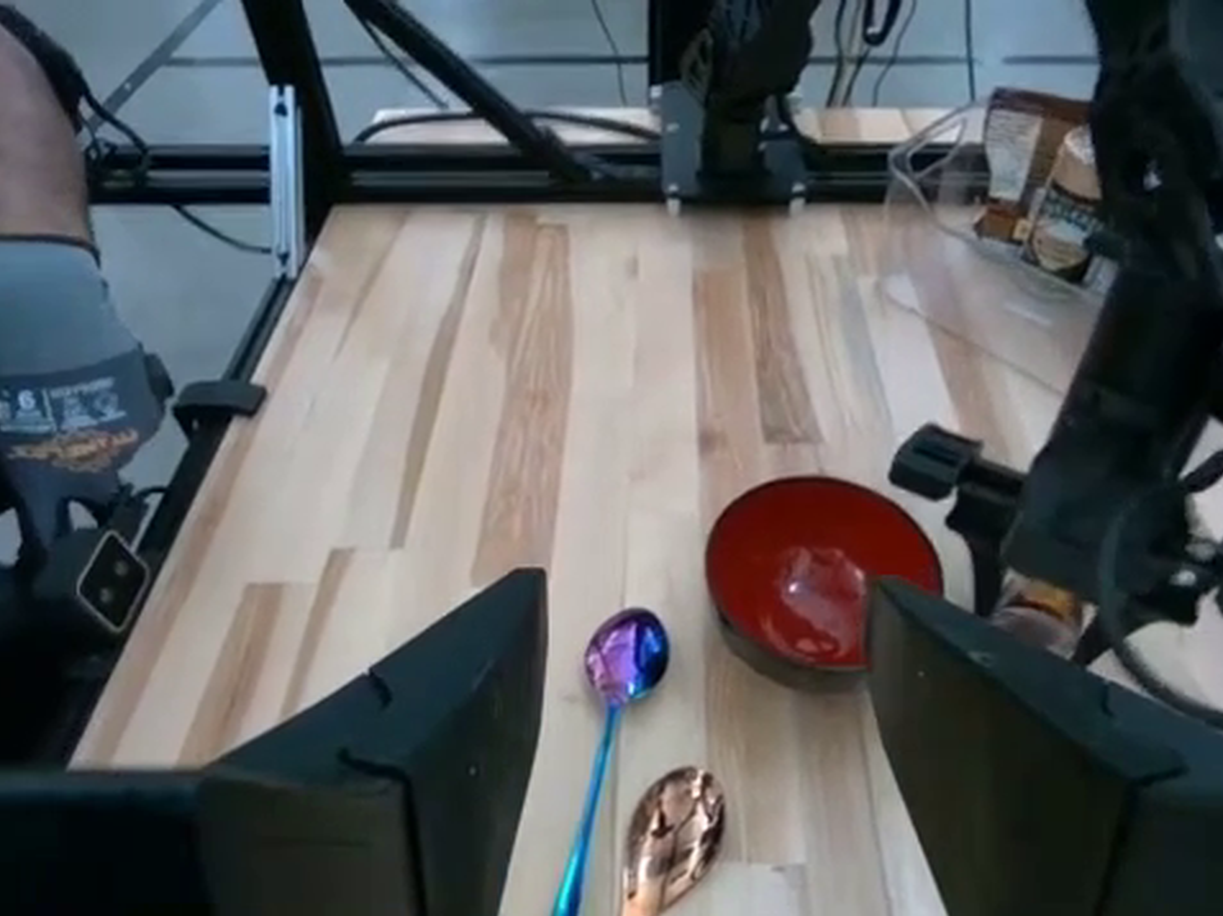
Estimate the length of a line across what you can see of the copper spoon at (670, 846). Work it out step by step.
True size ≈ 4.1 cm
Opposite edges: (626, 841), (718, 852)
Size in pixels = √((718 - 626)² + (852 - 841)²) = 93 px
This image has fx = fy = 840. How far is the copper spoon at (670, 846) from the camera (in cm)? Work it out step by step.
Depth = focal length · true size / size in pixels = 840 · 4.1 / 93 = 37.0 cm
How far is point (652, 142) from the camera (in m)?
0.79
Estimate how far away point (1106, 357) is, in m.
0.34
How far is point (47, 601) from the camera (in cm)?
41.7
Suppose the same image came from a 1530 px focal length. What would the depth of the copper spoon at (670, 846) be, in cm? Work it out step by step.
Depth = focal length · true size / size in pixels = 1530 · 4.1 / 93 = 67.5 cm
